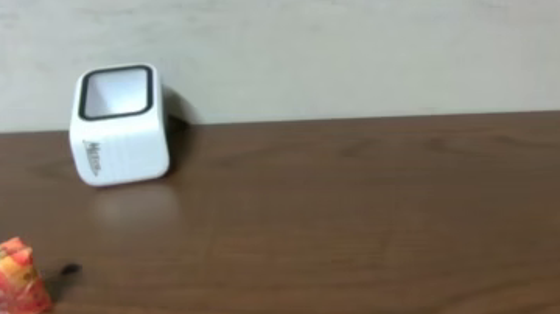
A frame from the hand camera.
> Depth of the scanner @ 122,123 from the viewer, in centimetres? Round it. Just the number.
47
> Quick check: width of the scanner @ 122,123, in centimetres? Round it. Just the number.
9
